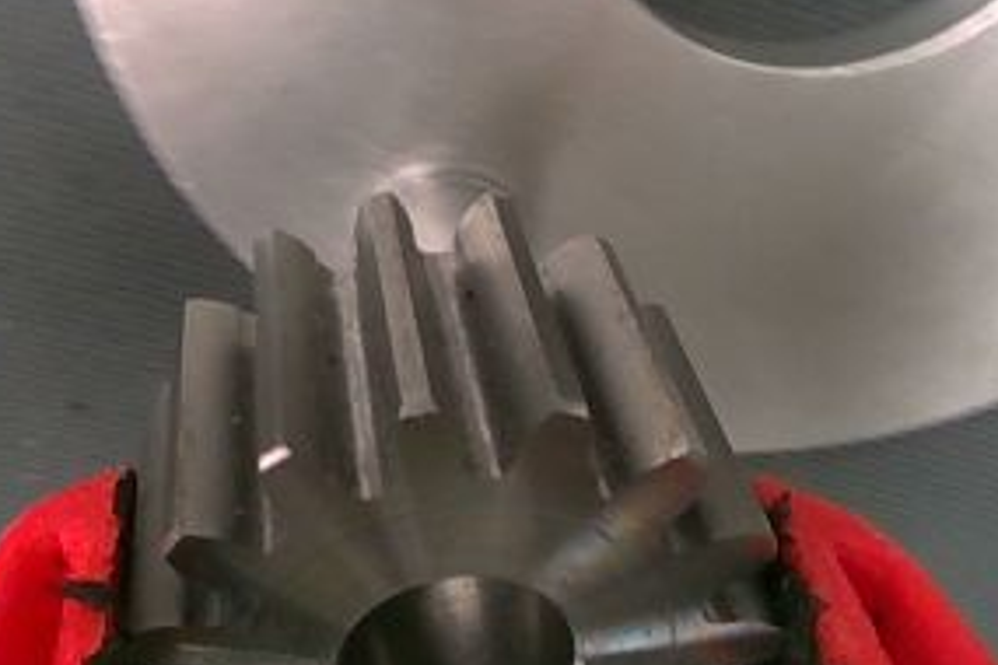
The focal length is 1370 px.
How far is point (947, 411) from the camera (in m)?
0.15
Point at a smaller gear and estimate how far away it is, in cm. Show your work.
Position in the image: (453, 544)
Endpoints: (134, 533), (772, 533)
Size in pixels = 772 - 134 = 638 px
True size ≈ 3.9 cm
Depth = focal length * true size / size in pixels = 1370 * 3.9 / 638 = 8.4 cm
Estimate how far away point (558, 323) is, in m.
0.09
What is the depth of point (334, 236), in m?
0.14
